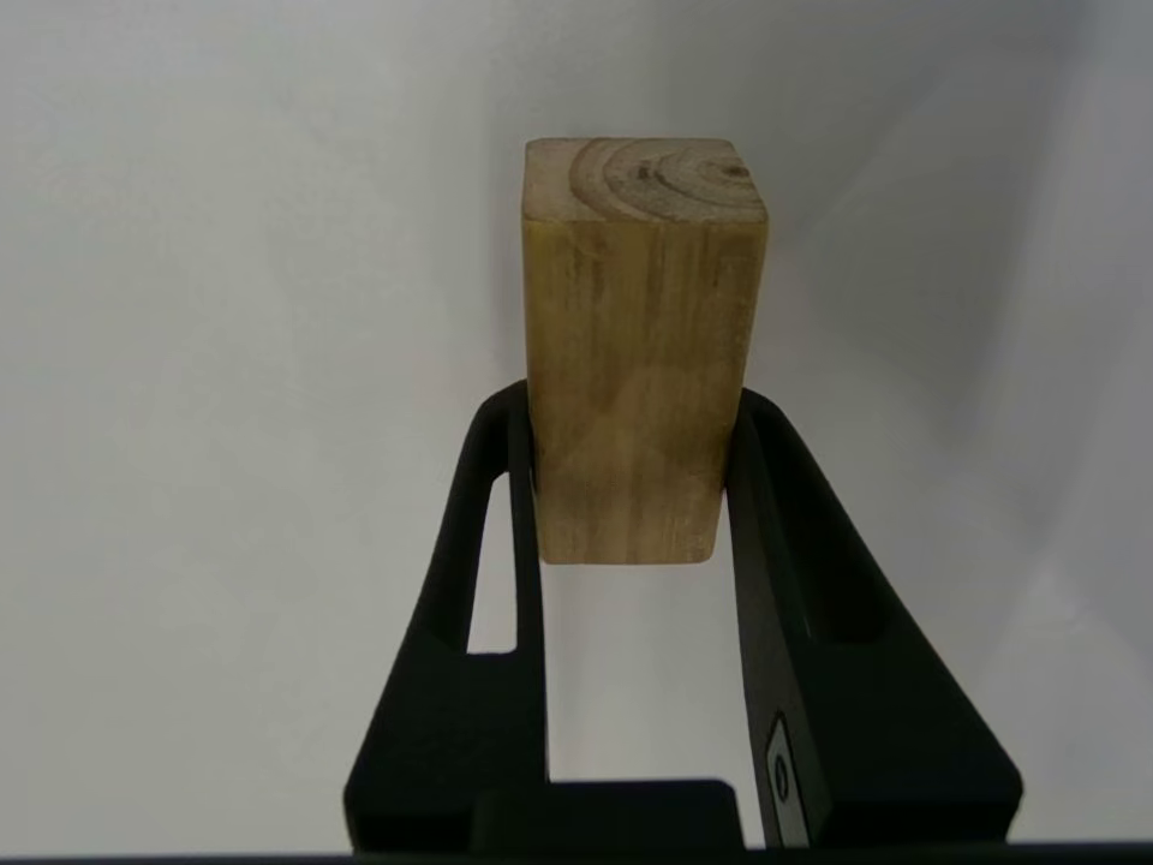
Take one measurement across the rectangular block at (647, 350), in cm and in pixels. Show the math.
Physical size ≈ 2.9 cm
Opposite edges: (527, 350), (746, 350)
Size in pixels = 746 − 527 = 219 px
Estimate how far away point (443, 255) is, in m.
0.140
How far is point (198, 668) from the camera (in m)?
0.214
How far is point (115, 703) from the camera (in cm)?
22.9
